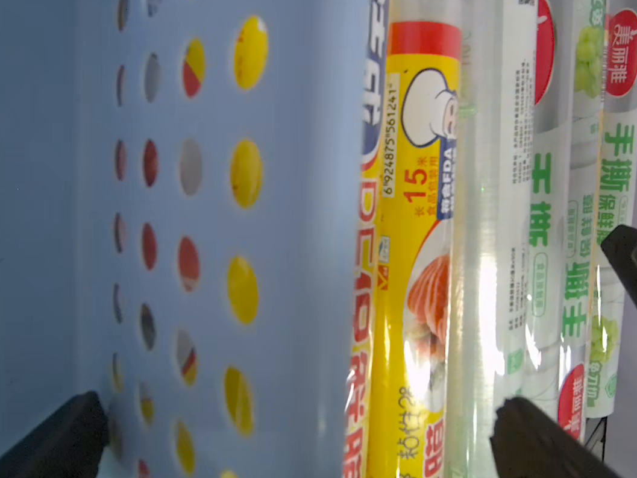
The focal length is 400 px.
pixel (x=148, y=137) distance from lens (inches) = 3.2
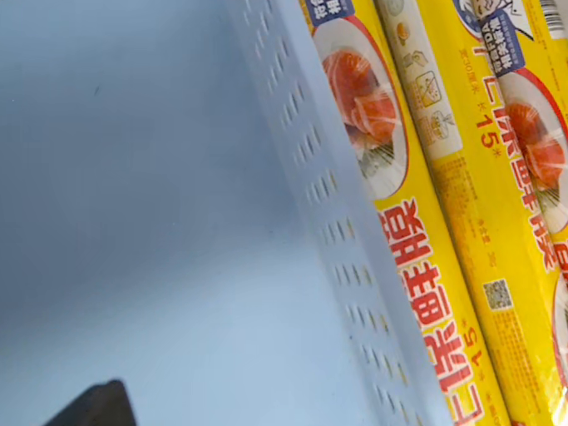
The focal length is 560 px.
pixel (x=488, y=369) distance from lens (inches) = 8.5
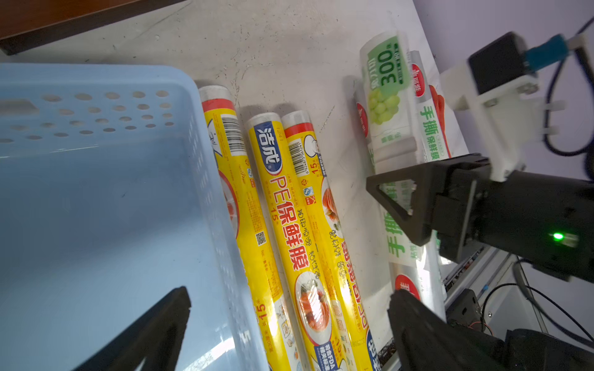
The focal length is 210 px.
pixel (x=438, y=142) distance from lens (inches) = 13.3
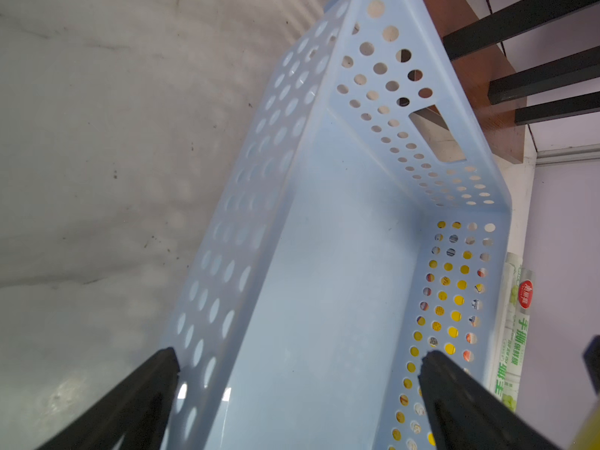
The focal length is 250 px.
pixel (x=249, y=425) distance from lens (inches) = 6.6
